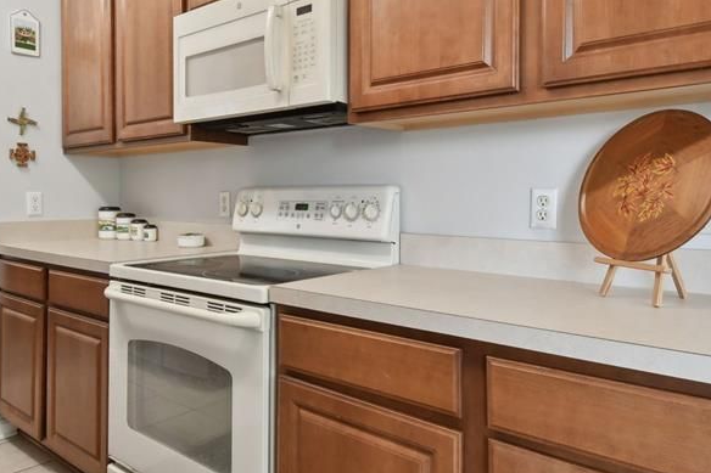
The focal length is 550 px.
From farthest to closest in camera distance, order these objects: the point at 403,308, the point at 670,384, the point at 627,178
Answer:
the point at 627,178, the point at 403,308, the point at 670,384

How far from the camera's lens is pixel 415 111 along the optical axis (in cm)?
151

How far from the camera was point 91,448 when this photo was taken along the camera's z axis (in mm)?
1928

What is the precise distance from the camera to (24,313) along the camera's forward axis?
223 centimetres

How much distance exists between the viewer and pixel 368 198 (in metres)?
1.83

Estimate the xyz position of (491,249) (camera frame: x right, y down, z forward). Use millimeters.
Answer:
(389, 34, 1657)

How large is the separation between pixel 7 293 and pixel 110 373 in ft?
3.20

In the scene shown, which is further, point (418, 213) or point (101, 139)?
point (101, 139)

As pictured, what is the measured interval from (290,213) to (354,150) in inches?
12.9

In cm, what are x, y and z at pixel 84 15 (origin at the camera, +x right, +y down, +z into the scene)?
(-132, -108, 247)

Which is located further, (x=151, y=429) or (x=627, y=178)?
(x=151, y=429)

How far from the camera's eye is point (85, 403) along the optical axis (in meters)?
1.94

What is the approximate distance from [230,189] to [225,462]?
1.22 meters

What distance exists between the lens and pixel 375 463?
121cm

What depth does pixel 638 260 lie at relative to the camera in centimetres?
128

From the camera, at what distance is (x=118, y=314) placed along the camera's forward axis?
1712 millimetres

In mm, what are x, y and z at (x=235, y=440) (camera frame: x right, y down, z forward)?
(-315, 523, 1427)

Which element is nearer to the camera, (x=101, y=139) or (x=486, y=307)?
(x=486, y=307)

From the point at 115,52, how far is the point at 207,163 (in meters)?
0.65

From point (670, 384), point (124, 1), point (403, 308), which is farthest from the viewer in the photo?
point (124, 1)

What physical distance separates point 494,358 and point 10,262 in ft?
7.28

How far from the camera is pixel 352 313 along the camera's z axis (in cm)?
122

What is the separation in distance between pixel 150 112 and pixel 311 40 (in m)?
0.96
